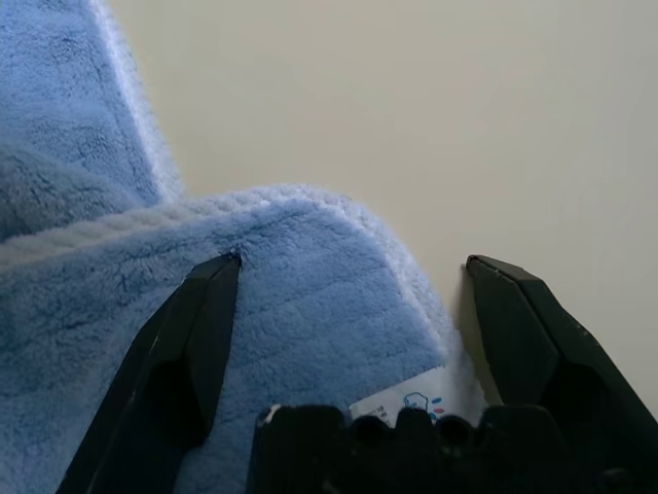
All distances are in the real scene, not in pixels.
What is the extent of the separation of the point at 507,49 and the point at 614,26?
48 mm

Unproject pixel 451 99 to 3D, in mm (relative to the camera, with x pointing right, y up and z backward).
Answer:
(47, 58, -156)

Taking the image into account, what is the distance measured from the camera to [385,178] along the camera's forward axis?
144 millimetres

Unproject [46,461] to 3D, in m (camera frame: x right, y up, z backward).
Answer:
(-0.069, -0.052, -0.099)

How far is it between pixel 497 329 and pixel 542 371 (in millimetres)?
22

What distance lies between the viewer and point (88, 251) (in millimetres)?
111

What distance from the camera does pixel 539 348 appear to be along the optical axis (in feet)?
0.274

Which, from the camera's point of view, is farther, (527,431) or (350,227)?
(350,227)

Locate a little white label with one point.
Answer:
(411,402)

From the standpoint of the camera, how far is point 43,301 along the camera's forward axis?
4.19 inches

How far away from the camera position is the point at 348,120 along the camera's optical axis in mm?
152

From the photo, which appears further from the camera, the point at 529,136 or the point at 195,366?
the point at 529,136

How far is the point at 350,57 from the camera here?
0.161m

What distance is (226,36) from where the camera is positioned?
156 mm

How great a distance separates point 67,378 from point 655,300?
177 mm

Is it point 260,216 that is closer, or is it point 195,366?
point 195,366

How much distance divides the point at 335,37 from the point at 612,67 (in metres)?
0.111

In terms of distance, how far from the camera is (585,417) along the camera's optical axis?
76 mm
